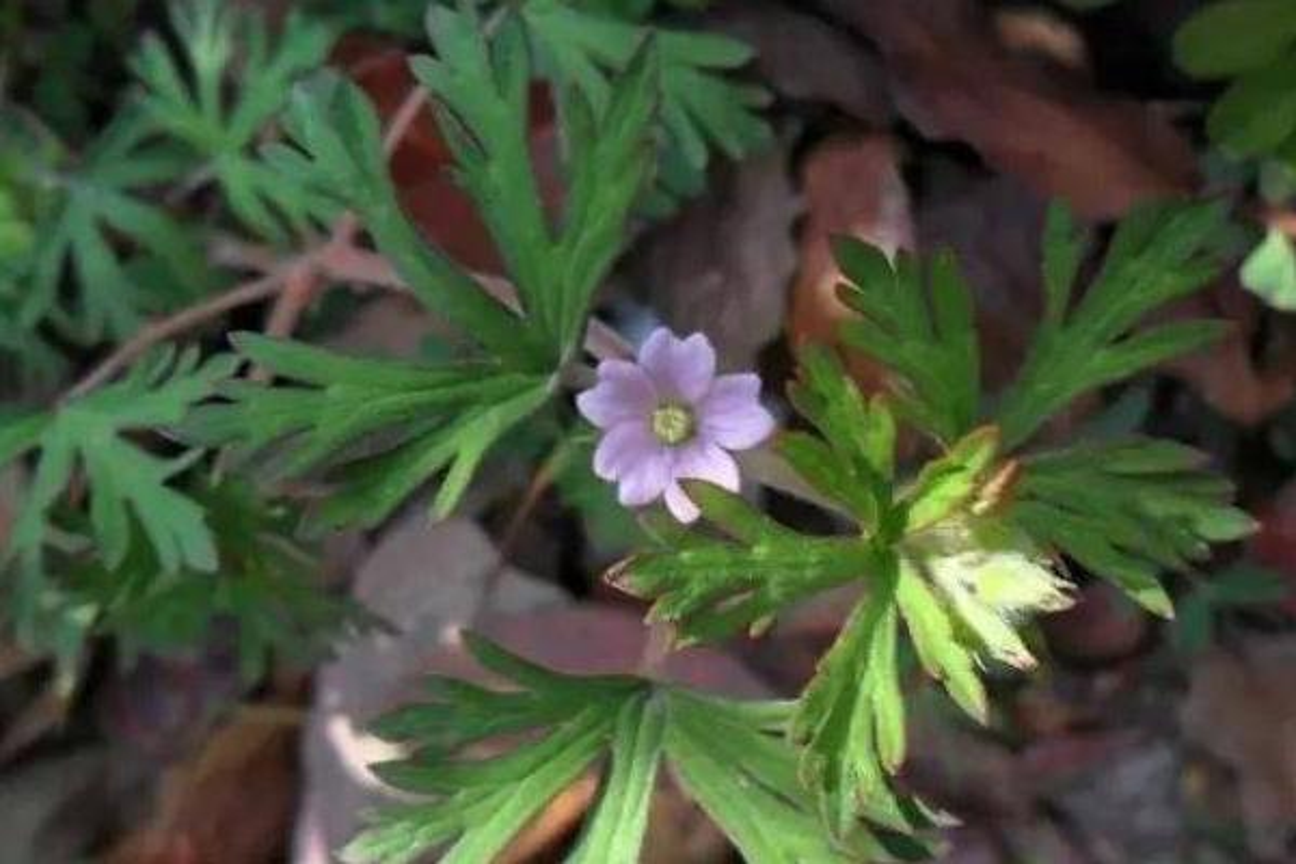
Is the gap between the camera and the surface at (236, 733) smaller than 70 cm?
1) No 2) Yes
2
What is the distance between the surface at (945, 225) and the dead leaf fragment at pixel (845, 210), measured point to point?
1 cm
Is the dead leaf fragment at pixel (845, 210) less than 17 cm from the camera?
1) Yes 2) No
2
